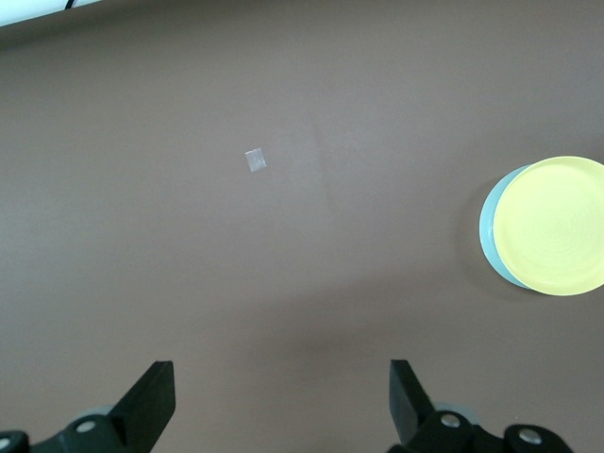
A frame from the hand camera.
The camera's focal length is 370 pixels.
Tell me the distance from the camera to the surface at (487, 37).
The depth is 0.50 m.
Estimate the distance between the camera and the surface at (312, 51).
Estimated at 0.52 m.
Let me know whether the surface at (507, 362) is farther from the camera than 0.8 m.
Nope.
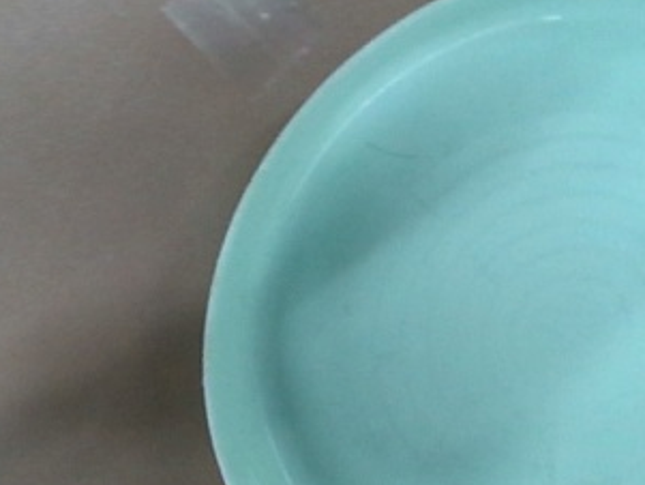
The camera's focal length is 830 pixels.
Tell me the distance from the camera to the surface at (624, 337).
The depth is 0.21 m.
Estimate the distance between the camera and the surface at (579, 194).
Estimated at 0.20 m.
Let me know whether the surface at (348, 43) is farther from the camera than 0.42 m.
Nope.
